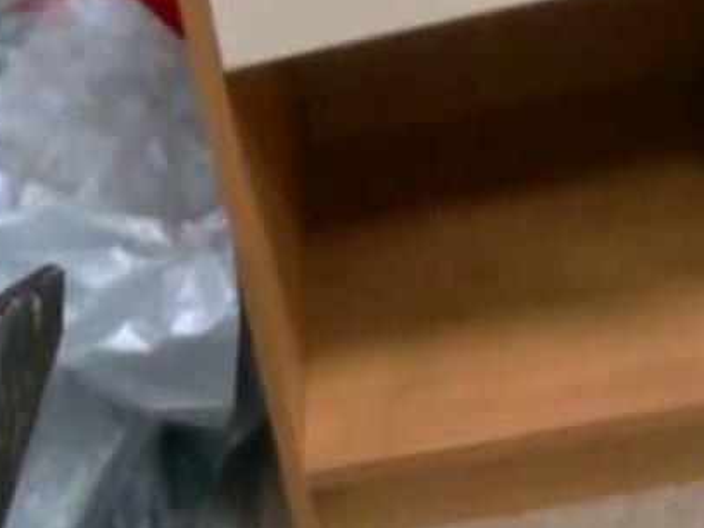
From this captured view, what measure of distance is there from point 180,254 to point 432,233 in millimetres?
228

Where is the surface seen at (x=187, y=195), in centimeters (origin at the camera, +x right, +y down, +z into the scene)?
(-9.9, -3.1, 50.5)

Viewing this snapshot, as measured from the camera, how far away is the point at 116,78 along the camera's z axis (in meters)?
0.566

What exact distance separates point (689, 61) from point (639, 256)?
0.203 metres

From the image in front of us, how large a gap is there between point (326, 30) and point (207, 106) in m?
0.063

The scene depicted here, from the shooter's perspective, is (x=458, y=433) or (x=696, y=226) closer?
(x=458, y=433)

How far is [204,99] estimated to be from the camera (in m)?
0.394

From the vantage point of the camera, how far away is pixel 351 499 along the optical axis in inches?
20.88

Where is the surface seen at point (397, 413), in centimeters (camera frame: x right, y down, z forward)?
(2.8, 6.9, 52.1)

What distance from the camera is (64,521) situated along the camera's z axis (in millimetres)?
507

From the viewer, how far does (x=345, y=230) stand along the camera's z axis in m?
0.639

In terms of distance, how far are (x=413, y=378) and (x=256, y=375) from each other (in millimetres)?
100

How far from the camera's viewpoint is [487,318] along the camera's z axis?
560mm

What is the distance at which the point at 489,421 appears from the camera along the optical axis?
50.7cm

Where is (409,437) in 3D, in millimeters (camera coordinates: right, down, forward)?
(35, 78, 509)

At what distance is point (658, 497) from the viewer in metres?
0.528

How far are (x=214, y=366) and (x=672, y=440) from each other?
280 mm

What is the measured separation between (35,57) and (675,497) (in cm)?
49.9

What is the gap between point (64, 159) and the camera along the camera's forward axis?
0.525 metres
